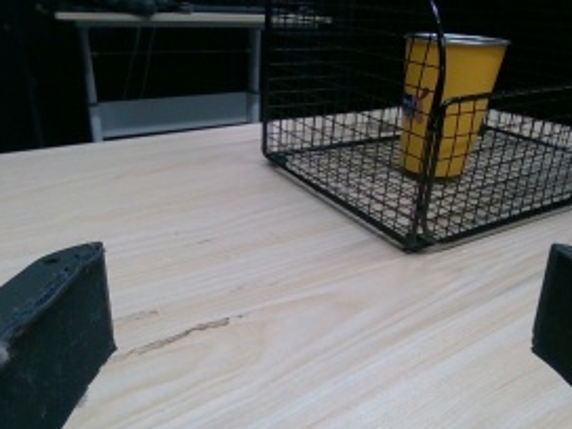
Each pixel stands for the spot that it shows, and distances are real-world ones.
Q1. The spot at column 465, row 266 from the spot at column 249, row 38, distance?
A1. Best guess: 196.6 cm.

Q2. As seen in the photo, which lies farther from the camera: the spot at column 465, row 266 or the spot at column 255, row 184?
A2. The farther one is the spot at column 255, row 184.

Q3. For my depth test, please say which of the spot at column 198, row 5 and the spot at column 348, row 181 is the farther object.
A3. The spot at column 198, row 5 is deeper.

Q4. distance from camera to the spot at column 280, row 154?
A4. Approximately 44.8 cm.

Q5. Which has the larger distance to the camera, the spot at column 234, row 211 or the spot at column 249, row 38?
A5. Looks like the spot at column 249, row 38.

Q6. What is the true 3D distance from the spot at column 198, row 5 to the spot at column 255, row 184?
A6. roughly 166.4 cm

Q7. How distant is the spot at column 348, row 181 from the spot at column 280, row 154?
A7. roughly 8.6 cm

